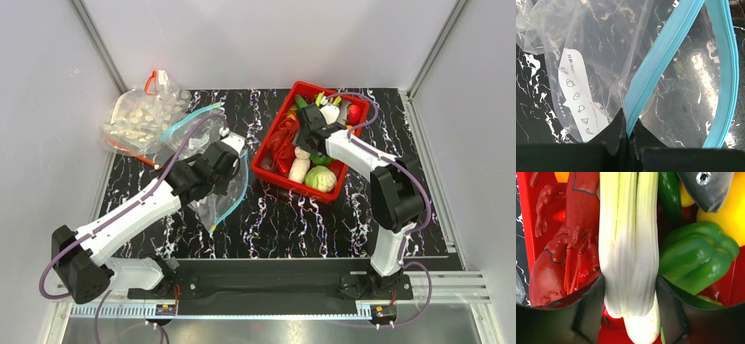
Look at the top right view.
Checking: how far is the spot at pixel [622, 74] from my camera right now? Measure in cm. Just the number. 30.0
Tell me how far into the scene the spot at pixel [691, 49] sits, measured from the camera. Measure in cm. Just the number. 29.3
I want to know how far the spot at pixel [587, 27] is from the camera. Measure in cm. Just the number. 30.2
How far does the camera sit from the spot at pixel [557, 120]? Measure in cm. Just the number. 35.5
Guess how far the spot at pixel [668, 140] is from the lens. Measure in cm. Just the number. 31.9
